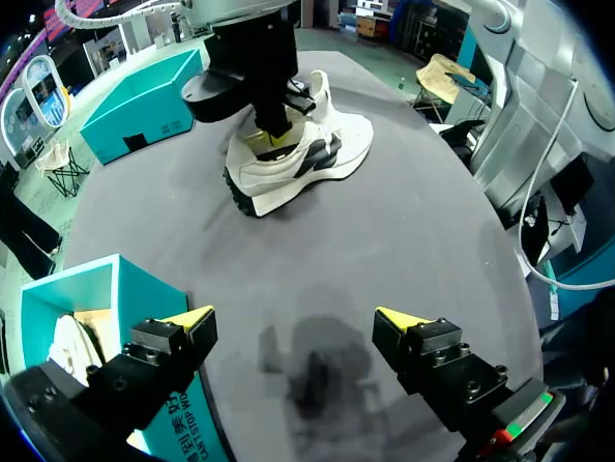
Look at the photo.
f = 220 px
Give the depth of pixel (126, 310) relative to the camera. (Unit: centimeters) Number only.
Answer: 12.7
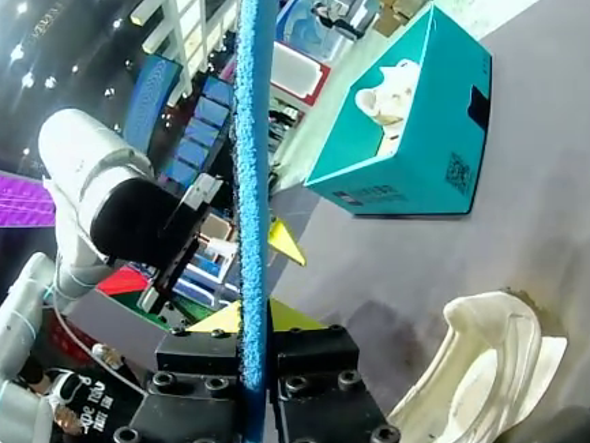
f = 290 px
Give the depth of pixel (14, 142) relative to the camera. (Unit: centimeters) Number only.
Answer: 386.6
